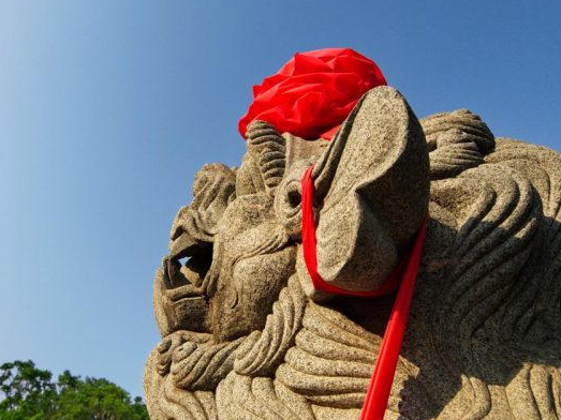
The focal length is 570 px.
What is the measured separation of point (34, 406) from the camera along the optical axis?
74.3 ft

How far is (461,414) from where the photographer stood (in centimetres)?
202

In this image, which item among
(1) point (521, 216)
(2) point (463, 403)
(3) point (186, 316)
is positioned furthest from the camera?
(3) point (186, 316)

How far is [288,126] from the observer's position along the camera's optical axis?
11.4 ft

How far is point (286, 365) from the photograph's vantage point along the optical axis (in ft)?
7.70

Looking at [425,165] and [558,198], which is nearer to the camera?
[425,165]

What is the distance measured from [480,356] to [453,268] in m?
0.37

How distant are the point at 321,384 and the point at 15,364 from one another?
87.3 feet

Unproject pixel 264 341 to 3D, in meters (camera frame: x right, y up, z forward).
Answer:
(-0.07, -0.56, 2.44)

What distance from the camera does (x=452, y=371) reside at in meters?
2.16

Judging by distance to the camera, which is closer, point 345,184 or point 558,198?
point 345,184

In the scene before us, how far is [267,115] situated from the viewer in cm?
361

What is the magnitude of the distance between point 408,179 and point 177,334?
152 cm

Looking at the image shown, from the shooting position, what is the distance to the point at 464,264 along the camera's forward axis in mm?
2373

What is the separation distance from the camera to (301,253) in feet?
8.31

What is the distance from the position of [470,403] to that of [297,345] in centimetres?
71

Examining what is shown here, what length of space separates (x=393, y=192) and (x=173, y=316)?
5.04 feet

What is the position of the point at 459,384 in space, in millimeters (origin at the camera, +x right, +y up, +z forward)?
(667, -649, 2123)

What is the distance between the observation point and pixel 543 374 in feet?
7.08

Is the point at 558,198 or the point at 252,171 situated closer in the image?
the point at 558,198

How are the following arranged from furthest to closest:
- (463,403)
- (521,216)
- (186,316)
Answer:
(186,316)
(521,216)
(463,403)

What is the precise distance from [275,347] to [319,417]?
351mm

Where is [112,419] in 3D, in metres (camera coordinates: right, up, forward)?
(-6.23, -7.76, 20.85)
